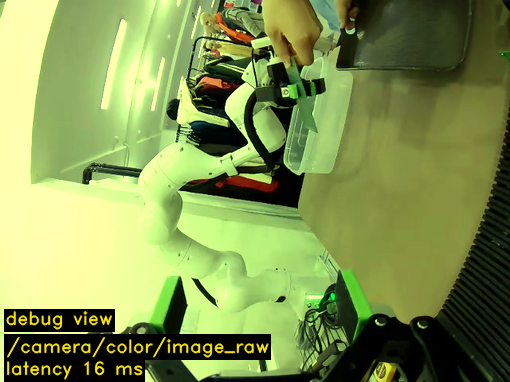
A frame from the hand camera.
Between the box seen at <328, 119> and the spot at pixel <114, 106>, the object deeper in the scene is the spot at pixel <114, 106>.
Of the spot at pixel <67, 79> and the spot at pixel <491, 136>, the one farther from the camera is the spot at pixel <67, 79>.
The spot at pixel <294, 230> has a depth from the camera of 2.0 metres.
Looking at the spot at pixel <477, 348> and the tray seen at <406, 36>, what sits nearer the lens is the spot at pixel <477, 348>.
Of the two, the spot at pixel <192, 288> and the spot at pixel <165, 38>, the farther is the spot at pixel <165, 38>.
